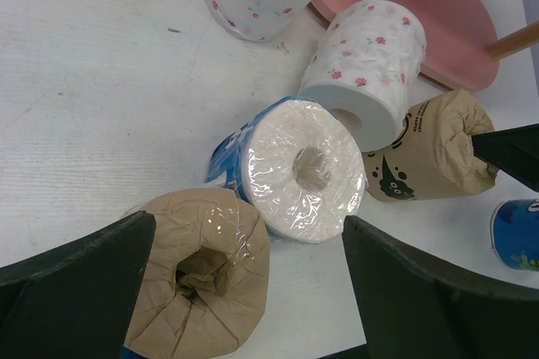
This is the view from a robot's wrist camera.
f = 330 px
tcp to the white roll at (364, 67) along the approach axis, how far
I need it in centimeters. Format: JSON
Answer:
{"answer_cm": 18.2}
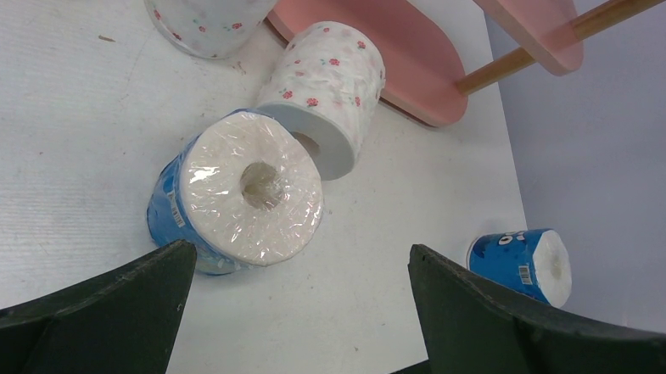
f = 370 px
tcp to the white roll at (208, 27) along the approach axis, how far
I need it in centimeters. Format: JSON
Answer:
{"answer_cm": 24.6}
